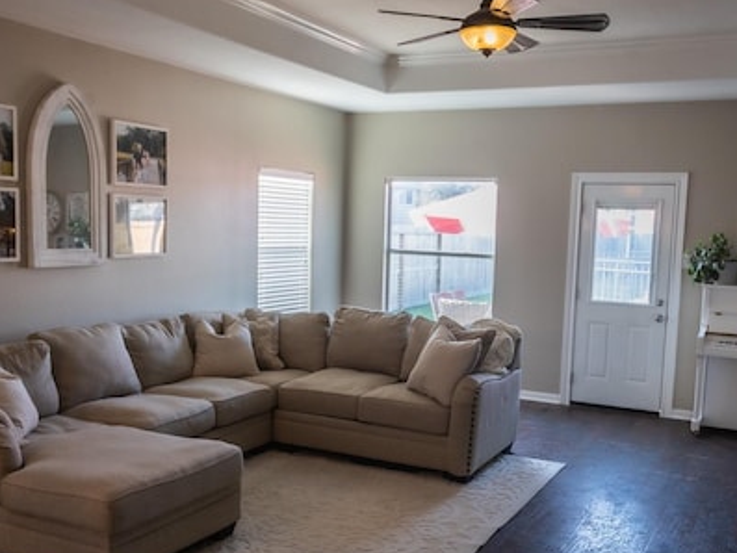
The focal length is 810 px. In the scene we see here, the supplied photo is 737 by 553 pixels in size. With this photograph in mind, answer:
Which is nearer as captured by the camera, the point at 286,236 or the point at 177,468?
the point at 177,468

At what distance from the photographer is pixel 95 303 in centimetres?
532

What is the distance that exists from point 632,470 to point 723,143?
2.79 m

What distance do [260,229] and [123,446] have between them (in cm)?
340

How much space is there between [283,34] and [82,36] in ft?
4.11

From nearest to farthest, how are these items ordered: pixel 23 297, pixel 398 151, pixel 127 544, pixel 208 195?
pixel 127 544 < pixel 23 297 < pixel 208 195 < pixel 398 151

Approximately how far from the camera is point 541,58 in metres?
6.15

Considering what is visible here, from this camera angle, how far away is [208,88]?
6.19 metres

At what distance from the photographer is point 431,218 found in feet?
25.4

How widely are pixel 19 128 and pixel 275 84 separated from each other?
7.34ft

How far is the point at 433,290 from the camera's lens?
7.84 m

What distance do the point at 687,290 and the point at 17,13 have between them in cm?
517

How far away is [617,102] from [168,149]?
11.8ft

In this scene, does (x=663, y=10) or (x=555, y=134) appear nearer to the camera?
(x=663, y=10)

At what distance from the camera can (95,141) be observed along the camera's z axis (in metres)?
5.22

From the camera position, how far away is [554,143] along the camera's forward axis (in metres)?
7.05

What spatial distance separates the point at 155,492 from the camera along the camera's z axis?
335 centimetres

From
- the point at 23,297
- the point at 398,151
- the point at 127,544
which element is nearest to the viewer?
the point at 127,544

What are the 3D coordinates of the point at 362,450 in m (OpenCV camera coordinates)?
(-0.03, 1.10, 5.10)

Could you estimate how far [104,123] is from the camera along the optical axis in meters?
5.33

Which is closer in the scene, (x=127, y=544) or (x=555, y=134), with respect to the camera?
(x=127, y=544)

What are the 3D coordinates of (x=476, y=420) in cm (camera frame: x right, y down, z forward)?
(64, 86, 480)

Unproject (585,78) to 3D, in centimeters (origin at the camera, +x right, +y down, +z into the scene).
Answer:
(158, -144, 598)
